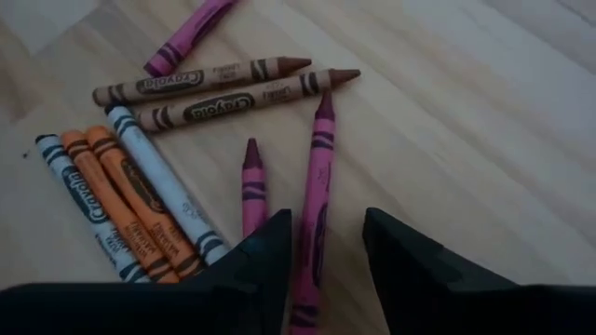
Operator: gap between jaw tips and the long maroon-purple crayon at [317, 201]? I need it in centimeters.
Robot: 0.9
